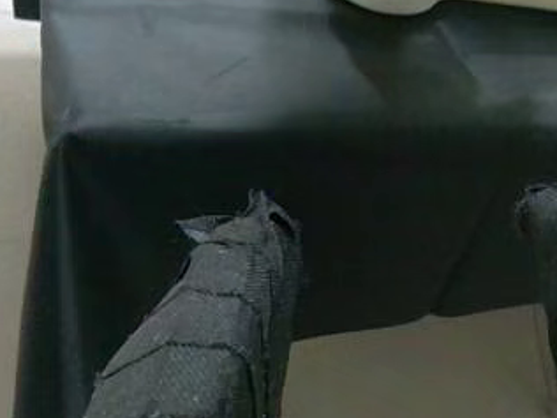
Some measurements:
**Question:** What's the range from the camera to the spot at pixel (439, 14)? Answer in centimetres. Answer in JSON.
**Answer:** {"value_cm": 26.3}

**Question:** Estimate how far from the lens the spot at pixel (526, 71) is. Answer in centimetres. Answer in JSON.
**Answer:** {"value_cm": 24.9}

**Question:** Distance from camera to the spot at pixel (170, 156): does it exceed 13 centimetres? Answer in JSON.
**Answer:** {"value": true}

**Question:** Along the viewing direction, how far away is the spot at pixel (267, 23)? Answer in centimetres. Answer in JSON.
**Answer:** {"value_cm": 23.8}

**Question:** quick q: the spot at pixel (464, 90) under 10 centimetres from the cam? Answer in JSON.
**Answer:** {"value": false}

